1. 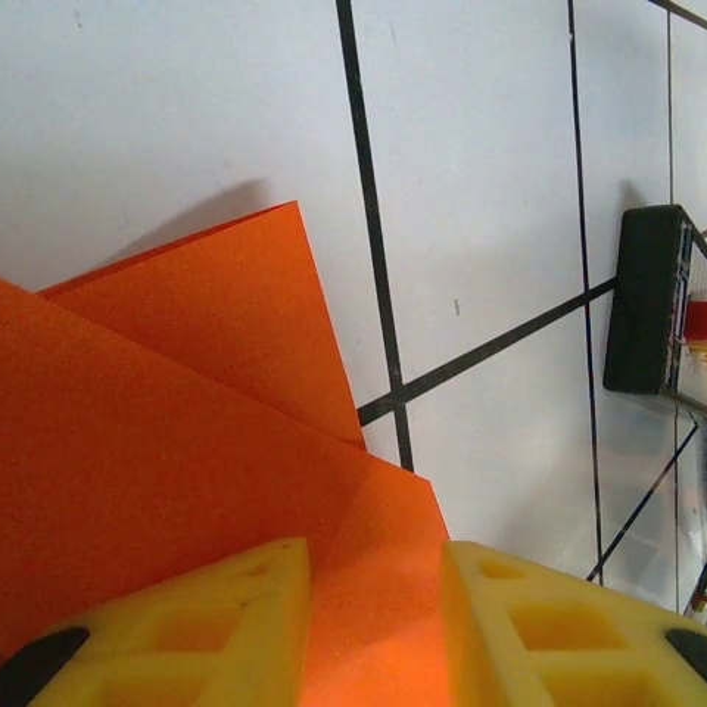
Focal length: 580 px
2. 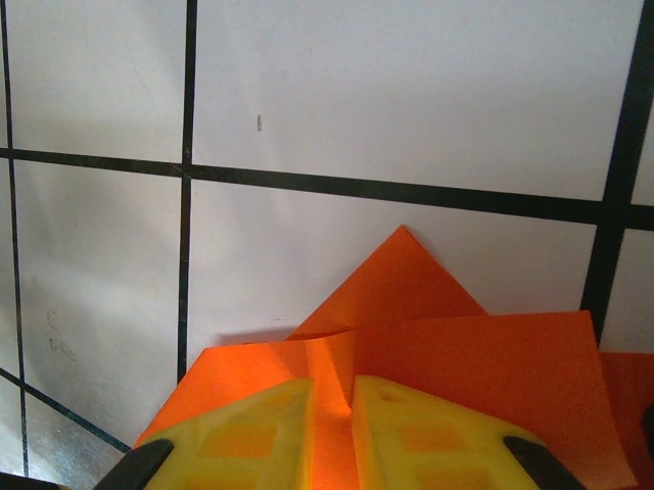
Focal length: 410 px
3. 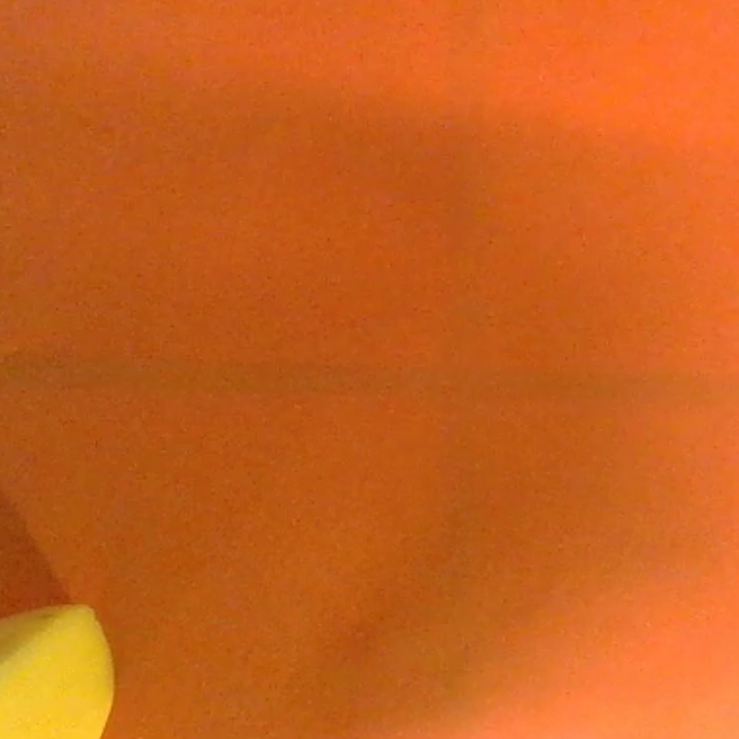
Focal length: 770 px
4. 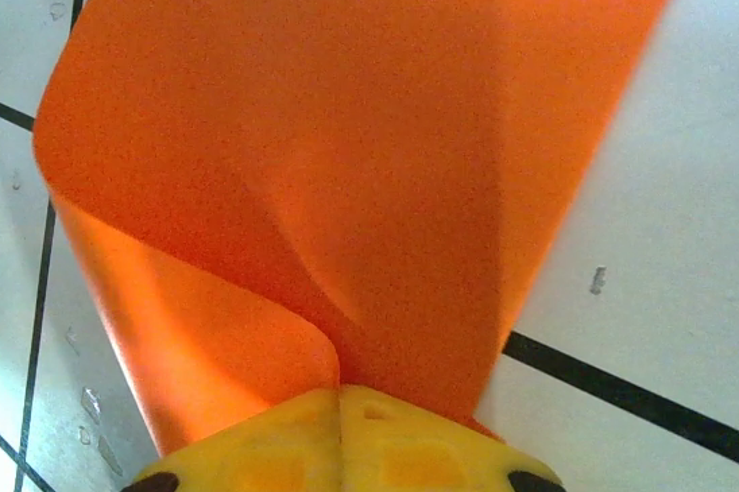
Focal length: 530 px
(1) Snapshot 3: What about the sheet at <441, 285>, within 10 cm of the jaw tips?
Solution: Yes.
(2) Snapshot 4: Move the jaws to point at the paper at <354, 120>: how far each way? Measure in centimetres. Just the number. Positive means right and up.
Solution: +0.2, +4.8
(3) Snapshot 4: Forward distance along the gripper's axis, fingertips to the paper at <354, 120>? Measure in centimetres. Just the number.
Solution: 1.8
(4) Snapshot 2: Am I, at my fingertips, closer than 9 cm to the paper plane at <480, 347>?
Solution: Yes.
